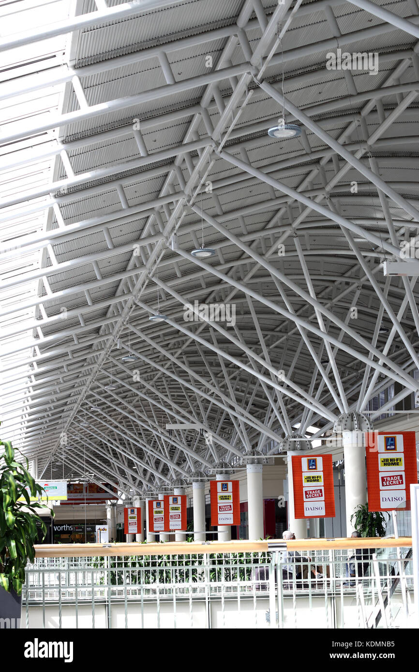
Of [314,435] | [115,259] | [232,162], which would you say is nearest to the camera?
[232,162]

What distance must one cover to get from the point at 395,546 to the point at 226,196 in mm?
12989

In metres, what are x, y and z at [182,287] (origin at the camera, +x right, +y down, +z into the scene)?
(-0.99, -1.77, 28.58)

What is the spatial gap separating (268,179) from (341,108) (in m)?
3.01

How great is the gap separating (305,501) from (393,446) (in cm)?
392

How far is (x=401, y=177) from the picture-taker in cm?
2159

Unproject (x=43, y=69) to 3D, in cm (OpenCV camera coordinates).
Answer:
(-249, -401, 1184)

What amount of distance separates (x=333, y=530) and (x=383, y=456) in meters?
32.5

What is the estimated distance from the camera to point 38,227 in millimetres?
18688

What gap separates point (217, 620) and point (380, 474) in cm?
838

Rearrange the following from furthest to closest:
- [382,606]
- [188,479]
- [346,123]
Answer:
1. [188,479]
2. [346,123]
3. [382,606]

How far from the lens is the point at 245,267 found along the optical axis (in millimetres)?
28359

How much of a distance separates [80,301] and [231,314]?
8358mm

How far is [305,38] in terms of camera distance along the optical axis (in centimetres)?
1385

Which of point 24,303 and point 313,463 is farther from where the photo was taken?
point 313,463

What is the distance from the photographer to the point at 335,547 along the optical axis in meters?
10.1

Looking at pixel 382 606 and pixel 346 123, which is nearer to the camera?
pixel 382 606

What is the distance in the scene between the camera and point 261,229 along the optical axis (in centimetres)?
2319

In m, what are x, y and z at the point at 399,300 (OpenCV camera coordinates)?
(7.84, -1.47, 32.47)

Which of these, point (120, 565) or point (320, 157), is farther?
point (120, 565)

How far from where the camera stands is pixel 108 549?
9.74 metres

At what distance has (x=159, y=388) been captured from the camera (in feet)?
188

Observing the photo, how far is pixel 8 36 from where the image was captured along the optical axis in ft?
32.4
